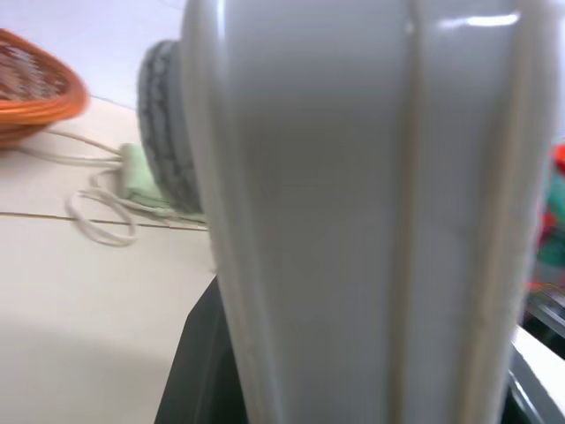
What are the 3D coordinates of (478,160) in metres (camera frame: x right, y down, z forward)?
(0.028, -0.008, 0.050)

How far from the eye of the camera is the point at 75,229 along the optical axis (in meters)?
0.31

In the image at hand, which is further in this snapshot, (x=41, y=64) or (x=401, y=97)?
(x=41, y=64)

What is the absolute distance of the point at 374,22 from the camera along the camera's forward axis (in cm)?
4.8

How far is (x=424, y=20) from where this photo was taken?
0.155 ft

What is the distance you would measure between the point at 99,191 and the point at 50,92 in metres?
0.15

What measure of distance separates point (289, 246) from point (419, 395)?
0.04 m

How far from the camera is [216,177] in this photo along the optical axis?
5.1 cm

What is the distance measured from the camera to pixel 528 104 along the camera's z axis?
0.155ft

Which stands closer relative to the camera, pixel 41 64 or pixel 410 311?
pixel 410 311

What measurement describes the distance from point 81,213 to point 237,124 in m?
0.34

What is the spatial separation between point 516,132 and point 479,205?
0.01 metres

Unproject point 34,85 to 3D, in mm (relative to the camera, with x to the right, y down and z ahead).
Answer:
(-301, -156, 418)

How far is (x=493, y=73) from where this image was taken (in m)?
0.05

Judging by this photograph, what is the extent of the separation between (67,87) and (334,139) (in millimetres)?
459

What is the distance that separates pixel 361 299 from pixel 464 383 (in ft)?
0.08

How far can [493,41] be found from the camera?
1.83 inches

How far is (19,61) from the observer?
0.43m

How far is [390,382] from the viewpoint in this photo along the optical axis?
62 mm

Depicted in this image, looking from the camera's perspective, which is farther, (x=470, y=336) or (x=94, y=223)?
(x=94, y=223)

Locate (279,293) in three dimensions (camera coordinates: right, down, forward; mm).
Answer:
(-1, 13, 57)
